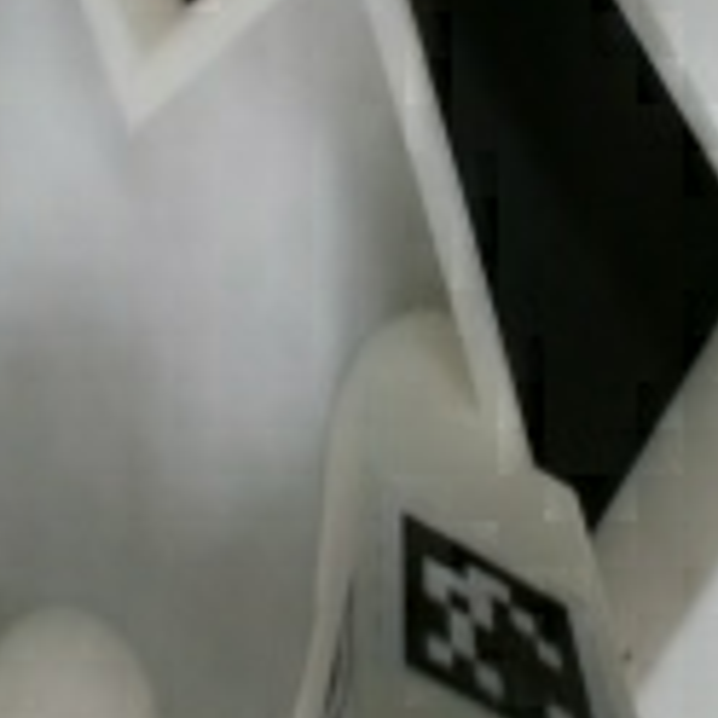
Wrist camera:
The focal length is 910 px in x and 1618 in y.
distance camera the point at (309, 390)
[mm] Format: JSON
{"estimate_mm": 150}

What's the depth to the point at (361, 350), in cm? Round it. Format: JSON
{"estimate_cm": 15}

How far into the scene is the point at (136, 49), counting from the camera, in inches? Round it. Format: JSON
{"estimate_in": 5}

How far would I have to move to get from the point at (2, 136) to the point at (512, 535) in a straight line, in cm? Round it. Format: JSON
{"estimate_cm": 9}

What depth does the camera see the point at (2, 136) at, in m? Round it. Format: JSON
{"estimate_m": 0.14}

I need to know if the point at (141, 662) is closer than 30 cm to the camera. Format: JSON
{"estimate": true}

